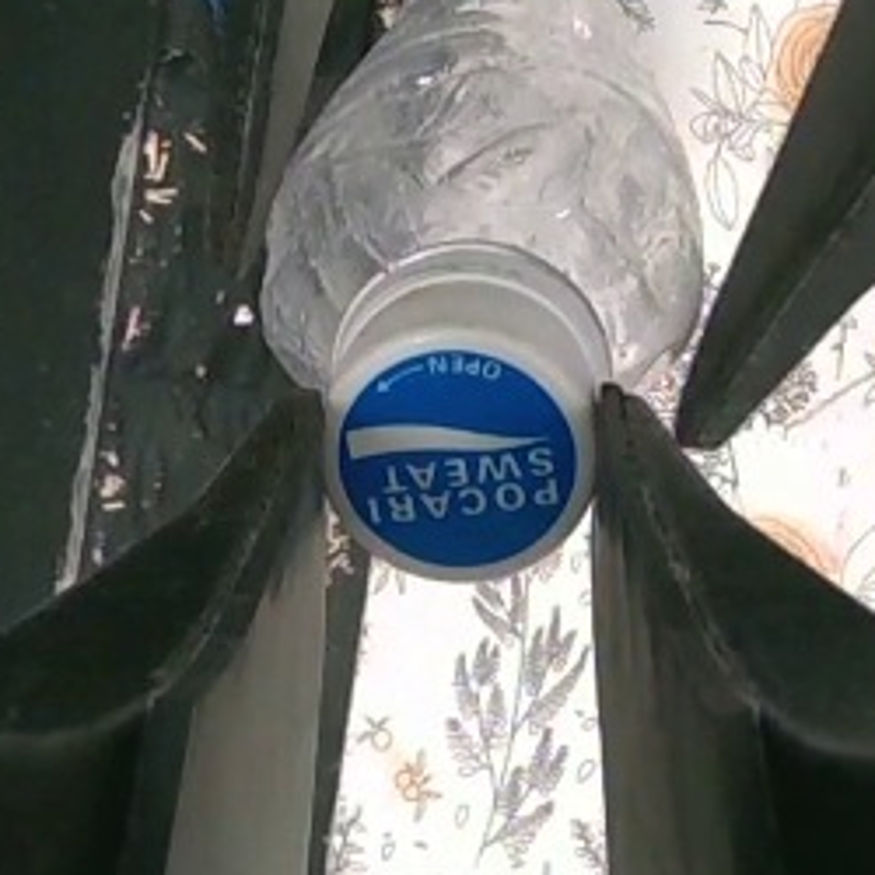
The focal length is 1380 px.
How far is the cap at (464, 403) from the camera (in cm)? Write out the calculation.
True size: about 3.6 cm
Edge pixels: (441, 574), (486, 245)
Apparent size = sqrt((486 - 441)^2 + (574 - 245)^2) = 332 px
Distance from the camera = focal length * true size / apparent size = 1380 * 3.6 / 332 = 15.0 cm
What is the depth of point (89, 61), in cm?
41.5
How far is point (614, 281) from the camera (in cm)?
17.0
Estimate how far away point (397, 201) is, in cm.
17.1
